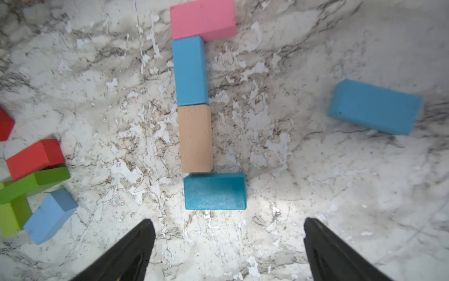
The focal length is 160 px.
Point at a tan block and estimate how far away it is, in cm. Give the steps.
Pixel: (196, 138)
Endpoints: (179, 139), (211, 138)
Apparent span = sqrt((211 - 179)**2 + (139 - 138)**2) = 32 px
Physical span ~ 3.2 cm
Distance from the camera = focal length * physical span / apparent span = 160 * 3.2 / 32 = 16.0 cm
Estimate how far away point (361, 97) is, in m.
0.127
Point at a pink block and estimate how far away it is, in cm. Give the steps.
Pixel: (203, 18)
Endpoints: (170, 21), (235, 19)
Apparent span = sqrt((235 - 170)**2 + (21 - 19)**2) = 65 px
Physical span ~ 6.1 cm
Distance from the camera = focal length * physical span / apparent span = 160 * 6.1 / 65 = 15.0 cm
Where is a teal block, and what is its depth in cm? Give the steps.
Pixel: (215, 191)
Endpoints: (184, 192), (246, 191)
Apparent span = sqrt((246 - 184)**2 + (192 - 191)**2) = 62 px
Physical span ~ 5.9 cm
Distance from the camera = focal length * physical span / apparent span = 160 * 5.9 / 62 = 15.2 cm
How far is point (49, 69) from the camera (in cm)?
18.8
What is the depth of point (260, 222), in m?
0.157
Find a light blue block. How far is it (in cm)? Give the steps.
Pixel: (190, 71)
Endpoints: (174, 72), (206, 70)
Apparent span = sqrt((206 - 174)**2 + (72 - 70)**2) = 32 px
Physical span ~ 3.1 cm
Distance from the camera = focal length * physical span / apparent span = 160 * 3.1 / 32 = 15.5 cm
